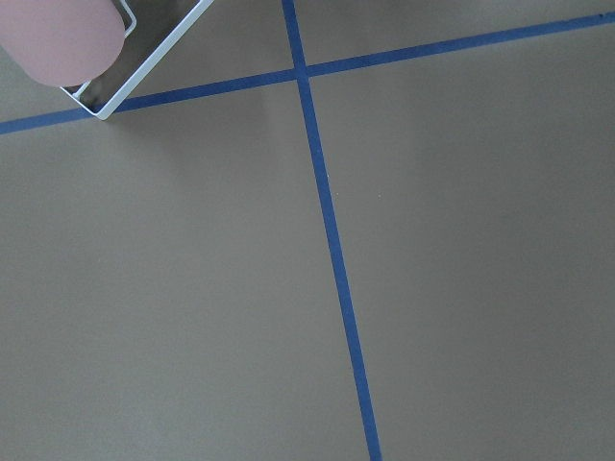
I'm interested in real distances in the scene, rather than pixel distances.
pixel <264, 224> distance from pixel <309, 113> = 10 cm
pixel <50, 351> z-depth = 38 cm
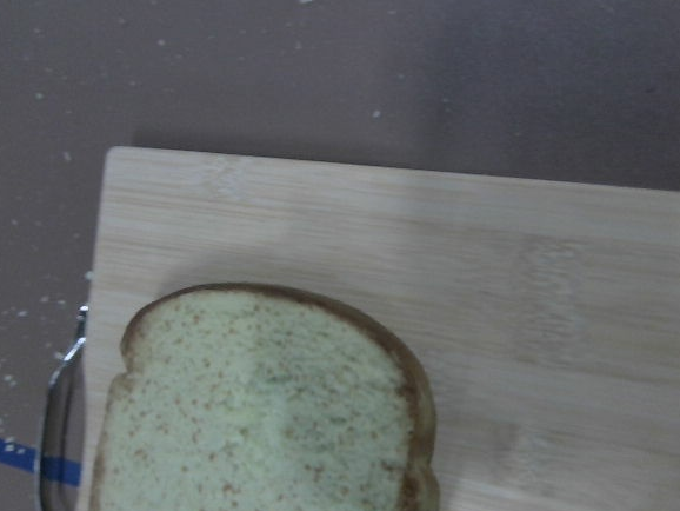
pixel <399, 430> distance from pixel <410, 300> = 4 cm
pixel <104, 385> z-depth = 20 cm
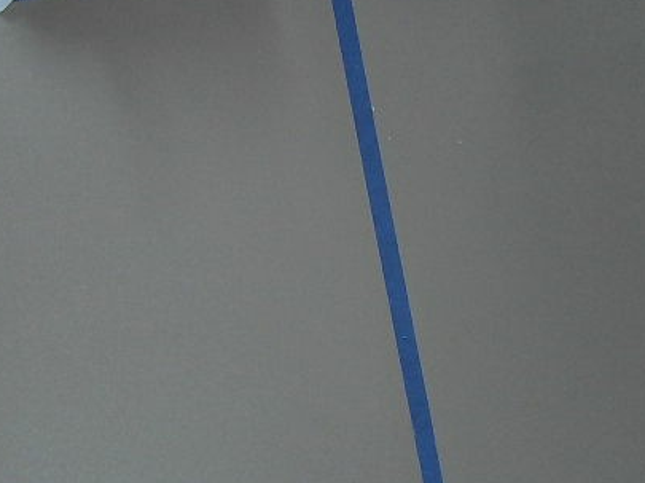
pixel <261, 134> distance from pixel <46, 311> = 14 cm
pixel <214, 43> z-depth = 38 cm
